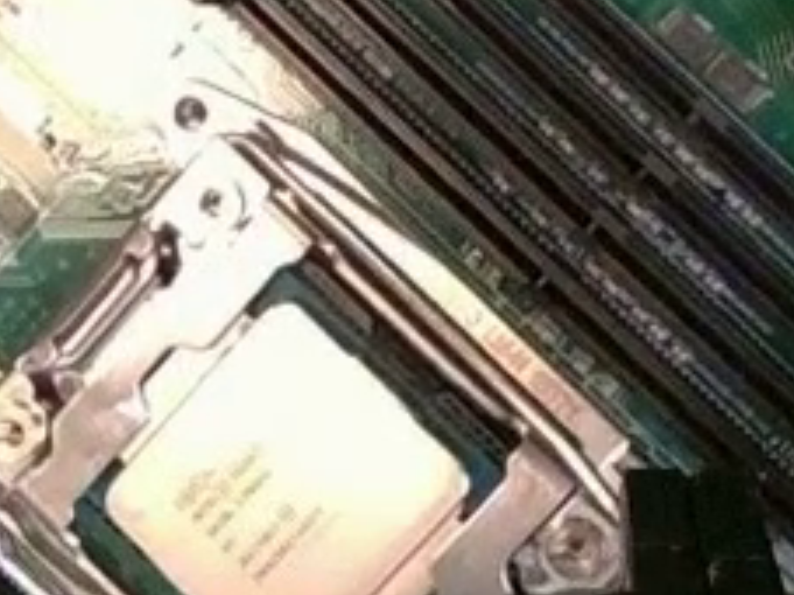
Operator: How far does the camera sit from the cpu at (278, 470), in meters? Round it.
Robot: 0.19 m.
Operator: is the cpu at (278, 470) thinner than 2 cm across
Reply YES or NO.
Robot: NO.
